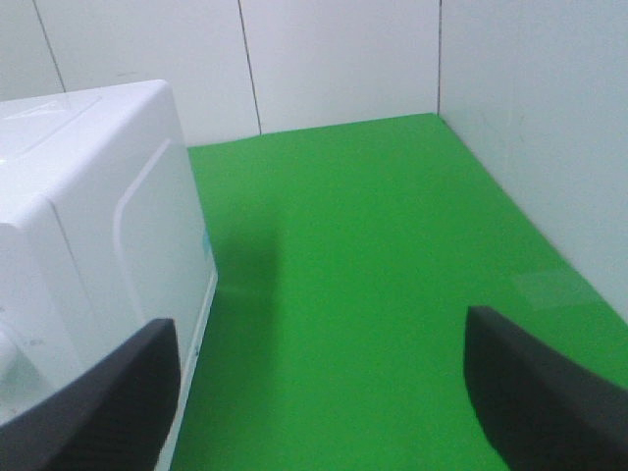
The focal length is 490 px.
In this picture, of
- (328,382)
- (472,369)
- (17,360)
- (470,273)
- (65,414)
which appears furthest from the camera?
(470,273)

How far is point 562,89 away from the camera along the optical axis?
0.521m

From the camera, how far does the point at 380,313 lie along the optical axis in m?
0.515

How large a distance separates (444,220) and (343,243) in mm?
142

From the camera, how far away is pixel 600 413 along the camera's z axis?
73 millimetres

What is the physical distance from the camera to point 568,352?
1.462 feet

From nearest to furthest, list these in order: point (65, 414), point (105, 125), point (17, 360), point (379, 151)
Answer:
point (65, 414)
point (17, 360)
point (105, 125)
point (379, 151)

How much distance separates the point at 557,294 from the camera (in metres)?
0.514

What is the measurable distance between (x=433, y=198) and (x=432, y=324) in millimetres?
270

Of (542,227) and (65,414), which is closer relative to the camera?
(65,414)

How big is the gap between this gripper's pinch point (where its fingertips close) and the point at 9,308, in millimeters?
200

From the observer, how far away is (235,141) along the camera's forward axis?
1025 millimetres

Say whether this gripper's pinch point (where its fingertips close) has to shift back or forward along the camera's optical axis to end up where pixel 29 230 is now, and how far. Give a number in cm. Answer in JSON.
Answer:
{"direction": "forward", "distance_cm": 11.3}

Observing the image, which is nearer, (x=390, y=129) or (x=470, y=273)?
(x=470, y=273)

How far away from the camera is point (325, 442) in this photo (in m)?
0.391

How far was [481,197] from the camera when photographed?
2.326 feet

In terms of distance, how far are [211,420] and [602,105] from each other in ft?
1.479

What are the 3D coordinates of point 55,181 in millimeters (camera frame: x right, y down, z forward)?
(-138, -19, 263)

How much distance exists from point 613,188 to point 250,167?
0.596 metres

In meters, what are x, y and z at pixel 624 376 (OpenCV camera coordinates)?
(0.261, 0.135, 0.417)

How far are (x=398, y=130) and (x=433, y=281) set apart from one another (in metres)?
0.504

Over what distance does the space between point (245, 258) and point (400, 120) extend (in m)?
0.552

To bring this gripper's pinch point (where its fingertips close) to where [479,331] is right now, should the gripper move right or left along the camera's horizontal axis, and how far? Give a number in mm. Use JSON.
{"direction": "right", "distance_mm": 37}

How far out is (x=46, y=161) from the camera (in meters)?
0.288

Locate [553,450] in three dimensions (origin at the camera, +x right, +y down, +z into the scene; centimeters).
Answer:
(4.0, 3.9, 8.2)

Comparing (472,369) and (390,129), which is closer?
(472,369)

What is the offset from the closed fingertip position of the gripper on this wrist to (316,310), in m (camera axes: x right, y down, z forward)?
(0.002, 0.070, 0.410)
